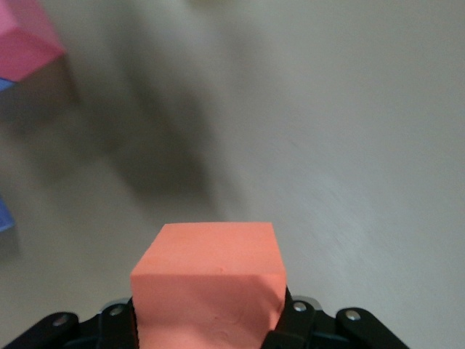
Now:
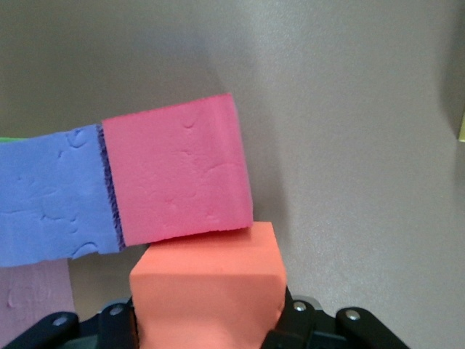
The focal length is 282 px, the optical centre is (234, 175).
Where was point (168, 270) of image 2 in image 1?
moved
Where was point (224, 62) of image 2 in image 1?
out of view
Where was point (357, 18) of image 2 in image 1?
out of view
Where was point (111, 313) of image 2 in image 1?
on the gripper
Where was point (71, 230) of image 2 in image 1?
out of view
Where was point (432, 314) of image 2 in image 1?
[203, 79]
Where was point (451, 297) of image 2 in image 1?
[210, 63]
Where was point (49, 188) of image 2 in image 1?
out of view
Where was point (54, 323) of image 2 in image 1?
on the gripper
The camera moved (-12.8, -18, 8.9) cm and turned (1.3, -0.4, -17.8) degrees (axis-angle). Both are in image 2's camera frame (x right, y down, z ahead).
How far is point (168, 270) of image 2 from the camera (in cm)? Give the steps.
Match in image 1: it moved, so can't triangulate
Depth ≈ 10.9 cm
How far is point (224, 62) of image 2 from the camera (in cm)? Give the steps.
Match in image 1: out of view, so can't triangulate
Depth ≈ 18.0 cm
